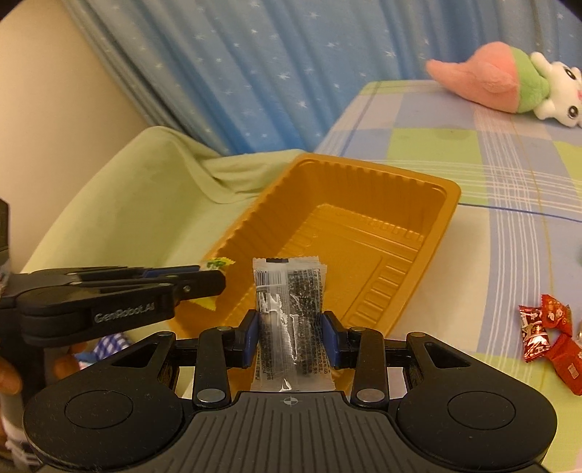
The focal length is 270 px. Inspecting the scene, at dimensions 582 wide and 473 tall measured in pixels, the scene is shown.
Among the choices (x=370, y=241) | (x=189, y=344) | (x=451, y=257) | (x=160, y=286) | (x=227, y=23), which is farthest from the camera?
(x=227, y=23)

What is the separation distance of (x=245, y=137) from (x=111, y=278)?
39.31 inches

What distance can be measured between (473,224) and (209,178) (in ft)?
3.447

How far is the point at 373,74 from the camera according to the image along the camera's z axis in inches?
23.94

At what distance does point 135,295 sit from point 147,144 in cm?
108.7

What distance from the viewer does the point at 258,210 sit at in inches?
12.58

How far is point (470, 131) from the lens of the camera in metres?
0.339

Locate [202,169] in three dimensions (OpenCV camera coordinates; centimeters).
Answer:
(-37.5, -35.4, 109.0)

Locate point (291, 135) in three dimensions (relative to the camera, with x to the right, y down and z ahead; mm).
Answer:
(5, -447, 976)

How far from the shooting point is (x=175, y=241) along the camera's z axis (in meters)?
1.085

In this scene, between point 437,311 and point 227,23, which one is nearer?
point 437,311

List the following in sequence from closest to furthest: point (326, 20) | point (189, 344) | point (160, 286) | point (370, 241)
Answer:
point (189, 344) < point (160, 286) < point (370, 241) < point (326, 20)

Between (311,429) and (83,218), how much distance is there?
105.2cm

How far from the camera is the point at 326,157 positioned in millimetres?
322

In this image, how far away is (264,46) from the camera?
0.636 metres

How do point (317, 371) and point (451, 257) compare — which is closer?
point (317, 371)

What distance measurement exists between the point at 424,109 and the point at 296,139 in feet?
2.051

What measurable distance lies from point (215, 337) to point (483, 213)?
12.22 inches

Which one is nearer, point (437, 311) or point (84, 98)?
point (437, 311)

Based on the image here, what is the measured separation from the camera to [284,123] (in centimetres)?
93.8

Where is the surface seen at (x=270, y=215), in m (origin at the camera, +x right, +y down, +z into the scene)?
(-0.024, -0.045, 0.330)

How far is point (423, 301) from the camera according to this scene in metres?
0.236

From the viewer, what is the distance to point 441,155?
334mm
